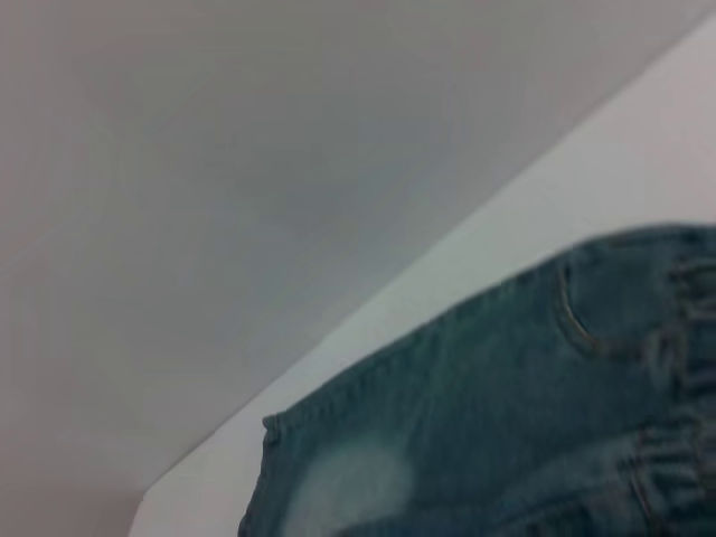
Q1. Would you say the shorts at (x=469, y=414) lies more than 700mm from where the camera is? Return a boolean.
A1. False

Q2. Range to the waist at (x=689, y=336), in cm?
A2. 29.5cm.

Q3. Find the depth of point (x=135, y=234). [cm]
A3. 56.6cm.

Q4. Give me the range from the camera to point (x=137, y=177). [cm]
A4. 51.8cm.

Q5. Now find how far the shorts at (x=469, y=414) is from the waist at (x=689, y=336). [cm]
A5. 15.2cm.

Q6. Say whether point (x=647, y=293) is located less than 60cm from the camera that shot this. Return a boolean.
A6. True

